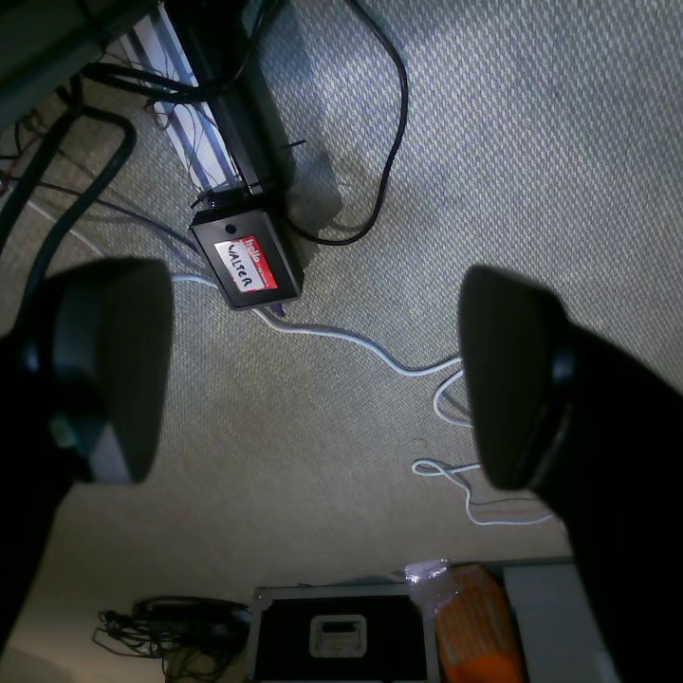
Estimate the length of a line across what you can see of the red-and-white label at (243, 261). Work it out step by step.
Physical span ≈ 6.8 cm
Endpoints: (234, 240), (257, 290)
Span in the image = √((257 - 234)² + (290 - 240)²) = 55 px
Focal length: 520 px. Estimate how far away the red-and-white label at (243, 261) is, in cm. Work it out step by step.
Distance from the camera = focal length × physical span / span in the image = 520 × 6.8 / 55 = 64.3 cm
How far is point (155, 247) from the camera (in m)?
0.718
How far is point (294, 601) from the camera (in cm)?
154.0
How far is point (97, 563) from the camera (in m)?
1.529
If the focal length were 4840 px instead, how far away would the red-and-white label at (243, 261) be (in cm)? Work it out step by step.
Distance from the camera = focal length × physical span / span in the image = 4840 × 6.8 / 55 = 598.4 cm
